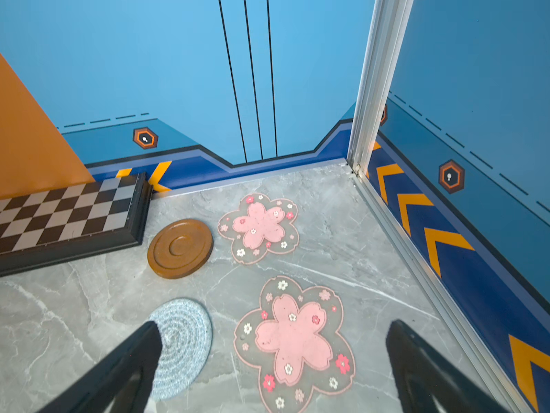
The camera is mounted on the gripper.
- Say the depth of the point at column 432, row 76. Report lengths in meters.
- Approximately 0.339 m.
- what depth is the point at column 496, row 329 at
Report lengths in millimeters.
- Depth: 317 mm.
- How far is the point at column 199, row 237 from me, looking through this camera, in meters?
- Looks like 0.411 m.
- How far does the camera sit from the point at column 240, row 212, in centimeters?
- That's 45.5 cm.
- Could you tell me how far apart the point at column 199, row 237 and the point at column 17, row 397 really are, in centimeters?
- I get 27.4 cm.
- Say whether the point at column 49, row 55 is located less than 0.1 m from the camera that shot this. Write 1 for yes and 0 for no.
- 0
